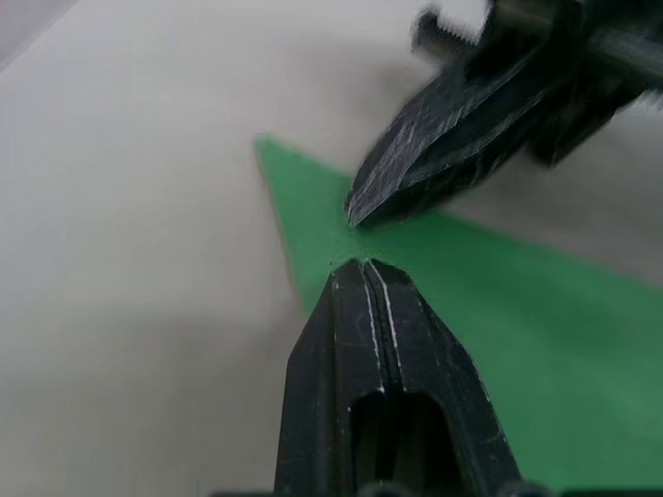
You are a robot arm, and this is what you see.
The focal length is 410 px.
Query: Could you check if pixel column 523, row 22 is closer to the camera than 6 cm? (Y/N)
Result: N
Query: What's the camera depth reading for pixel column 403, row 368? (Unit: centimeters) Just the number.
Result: 6.0
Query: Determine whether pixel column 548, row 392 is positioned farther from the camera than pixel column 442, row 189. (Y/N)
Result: N
